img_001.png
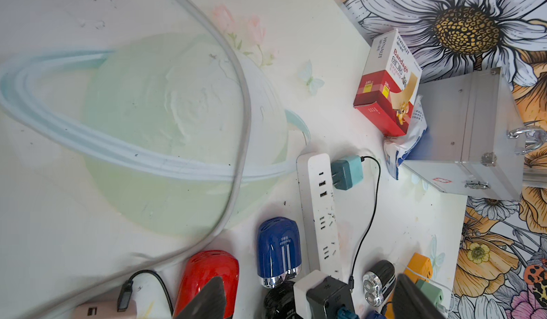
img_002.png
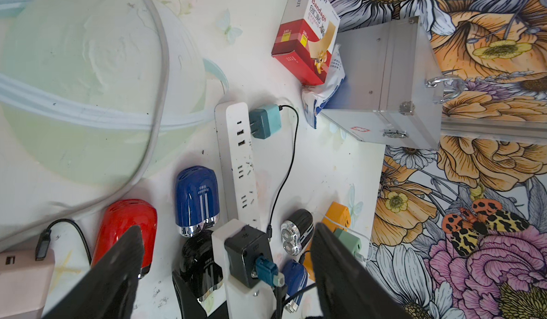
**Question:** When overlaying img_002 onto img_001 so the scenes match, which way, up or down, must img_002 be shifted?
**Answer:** down

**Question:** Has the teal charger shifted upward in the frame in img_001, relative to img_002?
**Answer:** no

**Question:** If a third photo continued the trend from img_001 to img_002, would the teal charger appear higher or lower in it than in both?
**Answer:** higher

